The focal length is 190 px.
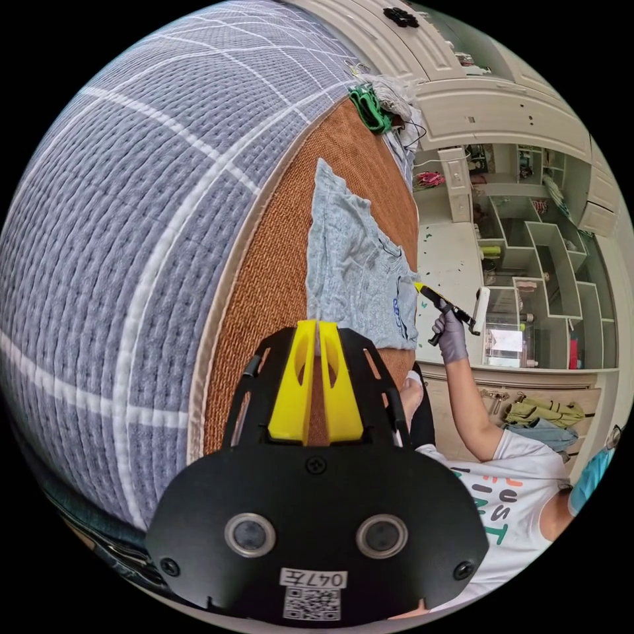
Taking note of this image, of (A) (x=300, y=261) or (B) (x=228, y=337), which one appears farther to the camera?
(A) (x=300, y=261)

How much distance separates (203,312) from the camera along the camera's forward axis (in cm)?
20.9

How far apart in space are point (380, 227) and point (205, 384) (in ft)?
2.54

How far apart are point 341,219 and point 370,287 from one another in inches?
9.76

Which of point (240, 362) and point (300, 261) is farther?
point (300, 261)

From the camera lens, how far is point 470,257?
237.6 cm

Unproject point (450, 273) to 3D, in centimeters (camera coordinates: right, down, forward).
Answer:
(218.7, -83.8, 258.4)

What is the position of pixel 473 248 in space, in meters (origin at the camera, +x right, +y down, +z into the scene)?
(2.620, -1.279, 2.350)

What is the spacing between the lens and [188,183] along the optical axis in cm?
16.6

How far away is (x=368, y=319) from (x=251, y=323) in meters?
0.38

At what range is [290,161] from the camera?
0.29 metres

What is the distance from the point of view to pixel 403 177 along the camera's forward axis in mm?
1085

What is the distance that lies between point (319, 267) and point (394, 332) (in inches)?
18.79

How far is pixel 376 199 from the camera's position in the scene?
2.230ft

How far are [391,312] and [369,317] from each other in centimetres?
20.3

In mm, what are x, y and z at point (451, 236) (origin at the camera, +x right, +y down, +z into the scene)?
(2374, -1571, 2634)

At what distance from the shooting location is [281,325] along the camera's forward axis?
311 mm

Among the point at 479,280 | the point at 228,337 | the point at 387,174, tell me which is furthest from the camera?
the point at 479,280

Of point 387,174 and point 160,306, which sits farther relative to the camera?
point 387,174

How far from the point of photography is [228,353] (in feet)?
0.77

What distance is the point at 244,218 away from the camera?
9.54 inches

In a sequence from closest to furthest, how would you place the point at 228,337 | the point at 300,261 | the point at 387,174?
the point at 228,337 < the point at 300,261 < the point at 387,174
